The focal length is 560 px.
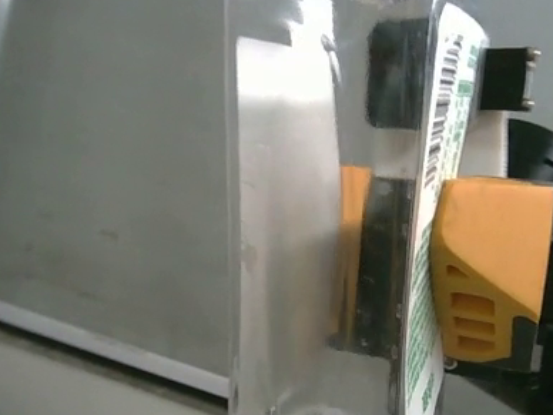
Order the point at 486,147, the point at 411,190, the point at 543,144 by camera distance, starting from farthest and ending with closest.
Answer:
the point at 543,144
the point at 486,147
the point at 411,190

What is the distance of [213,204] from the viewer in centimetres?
80.5

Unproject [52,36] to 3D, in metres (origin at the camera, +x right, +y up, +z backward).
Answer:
(-0.325, 0.247, -0.830)

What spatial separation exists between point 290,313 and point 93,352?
797 mm

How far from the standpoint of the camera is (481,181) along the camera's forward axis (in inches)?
5.06

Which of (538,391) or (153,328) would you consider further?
(153,328)

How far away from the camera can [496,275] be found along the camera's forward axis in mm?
127

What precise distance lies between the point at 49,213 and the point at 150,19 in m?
0.320

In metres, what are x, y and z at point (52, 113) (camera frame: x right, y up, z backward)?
(-0.330, 0.137, -0.836)

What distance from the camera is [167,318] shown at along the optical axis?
0.823 meters

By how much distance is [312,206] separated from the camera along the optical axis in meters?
0.119

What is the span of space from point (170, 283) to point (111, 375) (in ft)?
0.595

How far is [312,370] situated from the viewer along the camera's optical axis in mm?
121

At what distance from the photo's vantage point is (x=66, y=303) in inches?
33.32

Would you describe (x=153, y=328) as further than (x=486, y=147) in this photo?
Yes

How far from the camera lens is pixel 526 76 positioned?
0.671 feet

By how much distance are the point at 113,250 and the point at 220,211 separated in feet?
0.571

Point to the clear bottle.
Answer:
(315, 220)
